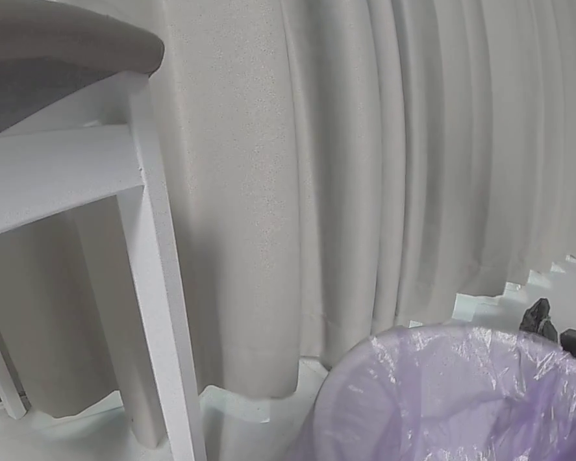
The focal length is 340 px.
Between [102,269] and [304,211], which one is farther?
[304,211]

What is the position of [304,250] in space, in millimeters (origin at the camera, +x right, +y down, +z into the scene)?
(26, 30, 535)

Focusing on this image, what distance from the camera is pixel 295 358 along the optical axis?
46.7 cm

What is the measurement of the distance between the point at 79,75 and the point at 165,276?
0.438 ft

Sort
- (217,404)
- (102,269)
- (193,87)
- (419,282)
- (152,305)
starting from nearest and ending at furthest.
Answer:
(152,305)
(102,269)
(193,87)
(217,404)
(419,282)

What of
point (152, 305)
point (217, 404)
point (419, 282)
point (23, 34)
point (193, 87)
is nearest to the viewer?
point (23, 34)

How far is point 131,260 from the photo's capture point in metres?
0.21

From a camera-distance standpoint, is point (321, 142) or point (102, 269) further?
point (321, 142)

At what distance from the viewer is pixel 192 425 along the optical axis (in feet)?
0.81

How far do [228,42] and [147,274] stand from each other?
0.30 meters

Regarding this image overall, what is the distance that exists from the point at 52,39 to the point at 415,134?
1.552ft

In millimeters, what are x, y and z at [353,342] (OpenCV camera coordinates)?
(109, 168, 528)

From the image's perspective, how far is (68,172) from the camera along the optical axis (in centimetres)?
13.8

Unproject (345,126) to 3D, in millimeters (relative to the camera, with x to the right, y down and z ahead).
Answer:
(76, -133, 456)

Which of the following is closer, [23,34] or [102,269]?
[23,34]

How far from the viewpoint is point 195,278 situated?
441 millimetres

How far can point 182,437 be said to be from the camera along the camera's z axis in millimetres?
246

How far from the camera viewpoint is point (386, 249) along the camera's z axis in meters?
0.51

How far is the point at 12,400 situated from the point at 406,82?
774 mm

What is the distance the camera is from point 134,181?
0.616 ft

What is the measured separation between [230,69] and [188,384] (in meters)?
0.34

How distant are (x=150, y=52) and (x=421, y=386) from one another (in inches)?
11.01

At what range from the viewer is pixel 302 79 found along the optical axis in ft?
1.58
